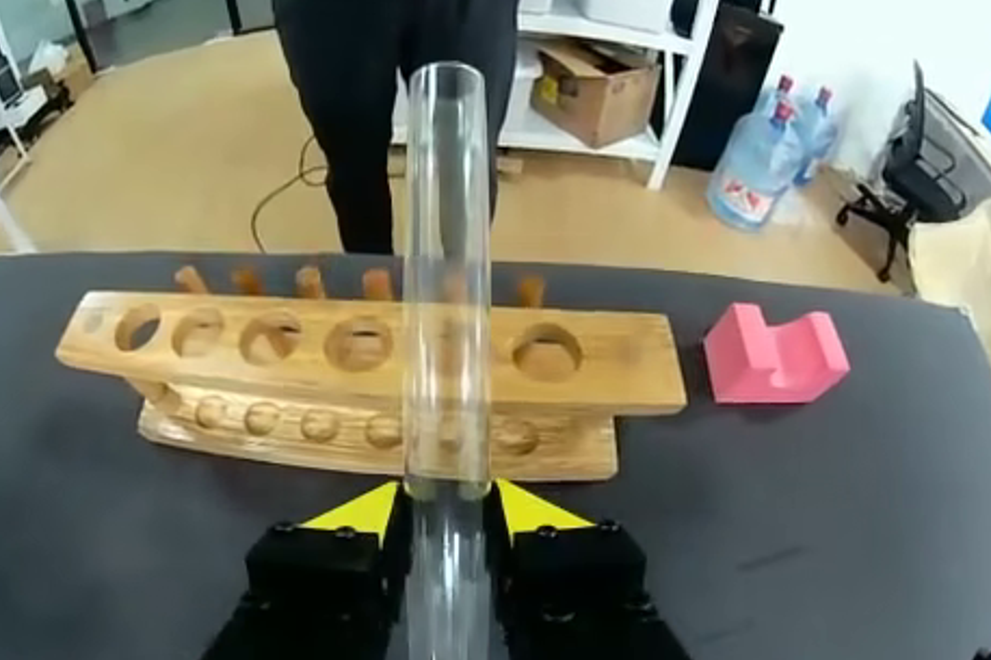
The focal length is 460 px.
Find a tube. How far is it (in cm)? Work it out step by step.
Location: (444, 174)
Endpoints: (403, 418), (487, 418)
Span in the image = 487 - 403 = 84 px
True span ≈ 2.0 cm
Distance = focal length × true span / span in the image = 460 × 2.0 / 84 = 11.0 cm
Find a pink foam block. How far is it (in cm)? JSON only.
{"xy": [762, 362], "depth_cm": 19.4}
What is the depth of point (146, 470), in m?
0.191
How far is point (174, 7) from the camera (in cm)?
231.0
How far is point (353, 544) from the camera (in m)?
0.076
